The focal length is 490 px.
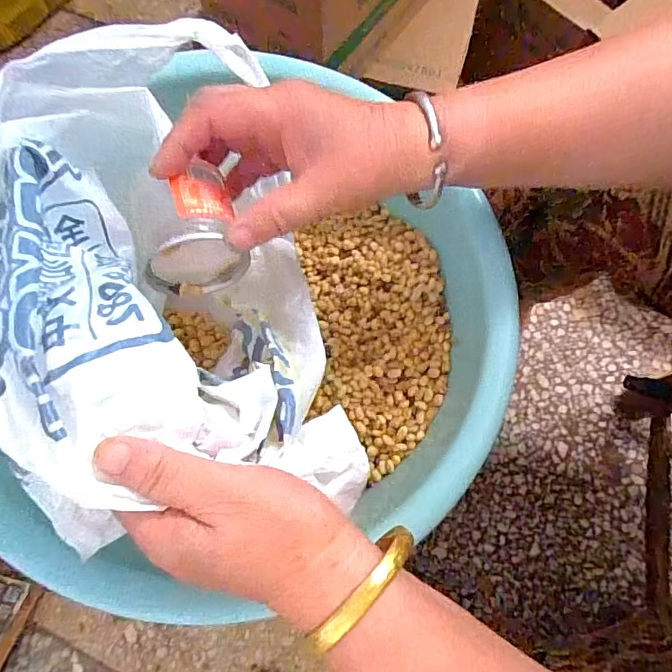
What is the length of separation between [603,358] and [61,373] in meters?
0.776

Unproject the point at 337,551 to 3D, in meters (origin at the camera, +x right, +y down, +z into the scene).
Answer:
(0.000, 0.083, 0.188)

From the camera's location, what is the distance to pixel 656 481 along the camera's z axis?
0.717m

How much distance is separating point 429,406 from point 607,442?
503 millimetres

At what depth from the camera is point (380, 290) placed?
0.395 metres

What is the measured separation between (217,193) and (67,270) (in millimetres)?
90

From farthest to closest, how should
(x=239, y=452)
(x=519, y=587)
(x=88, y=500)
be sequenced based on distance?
(x=519, y=587), (x=239, y=452), (x=88, y=500)

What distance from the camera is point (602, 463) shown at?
716 millimetres

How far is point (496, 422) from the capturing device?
309 millimetres

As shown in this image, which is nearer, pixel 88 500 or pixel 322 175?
pixel 88 500

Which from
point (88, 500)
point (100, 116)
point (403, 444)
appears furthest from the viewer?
point (403, 444)

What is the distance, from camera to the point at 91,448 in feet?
0.633

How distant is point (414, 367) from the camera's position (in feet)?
1.232

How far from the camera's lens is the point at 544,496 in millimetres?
702

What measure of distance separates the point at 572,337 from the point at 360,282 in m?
0.512

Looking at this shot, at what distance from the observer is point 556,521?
69.2 cm

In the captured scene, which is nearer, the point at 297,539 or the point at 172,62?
the point at 297,539

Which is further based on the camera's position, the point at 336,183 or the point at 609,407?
the point at 609,407

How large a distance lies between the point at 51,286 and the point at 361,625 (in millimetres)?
212

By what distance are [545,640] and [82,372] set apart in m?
0.680

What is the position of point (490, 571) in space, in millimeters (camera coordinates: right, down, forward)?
(210, 320, 666)

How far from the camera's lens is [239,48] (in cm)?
29.2

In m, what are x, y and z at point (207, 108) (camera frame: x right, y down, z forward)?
(-0.061, -0.108, 0.231)
